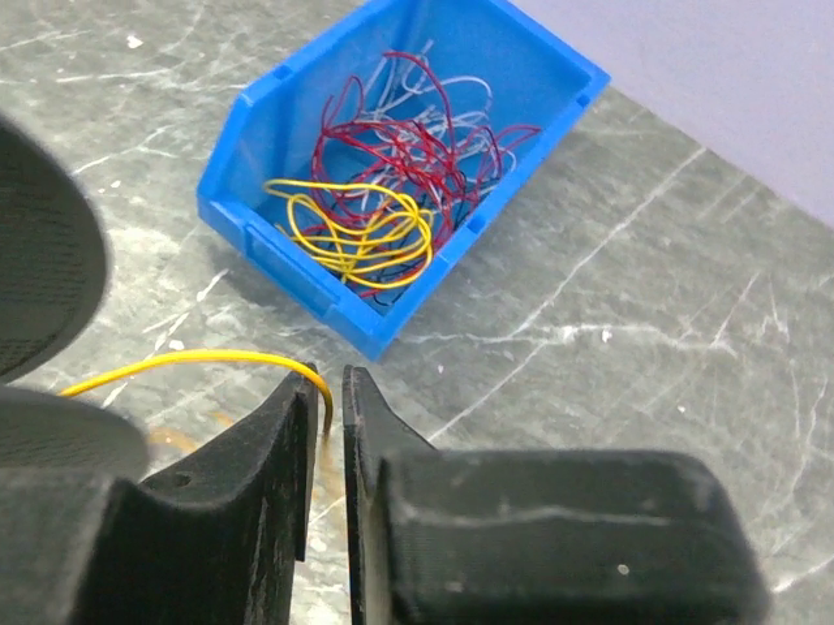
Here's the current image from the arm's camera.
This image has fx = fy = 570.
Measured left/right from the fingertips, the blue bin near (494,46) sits 10.7 centimetres to the right.
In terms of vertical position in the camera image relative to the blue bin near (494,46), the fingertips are further down.
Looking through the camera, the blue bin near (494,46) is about 40.6 centimetres away.
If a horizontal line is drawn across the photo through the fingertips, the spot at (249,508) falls below it.
